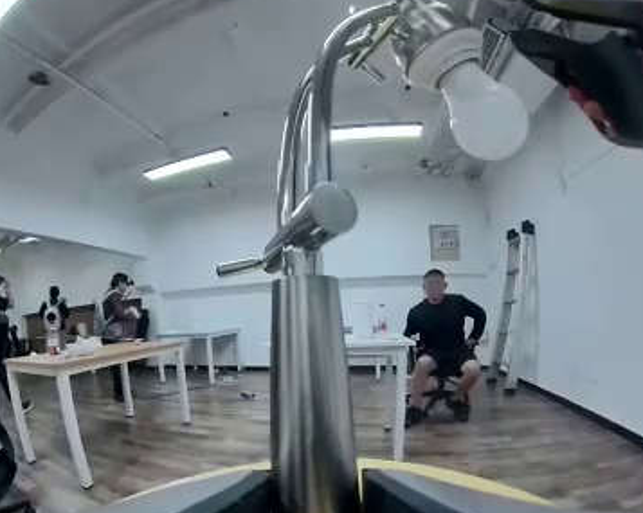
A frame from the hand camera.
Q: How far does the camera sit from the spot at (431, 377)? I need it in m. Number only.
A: 2.147
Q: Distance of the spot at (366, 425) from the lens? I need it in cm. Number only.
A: 185.6
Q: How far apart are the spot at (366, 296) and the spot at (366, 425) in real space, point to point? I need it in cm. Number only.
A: 222.9
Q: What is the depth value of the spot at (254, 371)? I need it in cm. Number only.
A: 389.7
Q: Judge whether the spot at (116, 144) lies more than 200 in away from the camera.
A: nope
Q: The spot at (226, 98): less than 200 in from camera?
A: yep
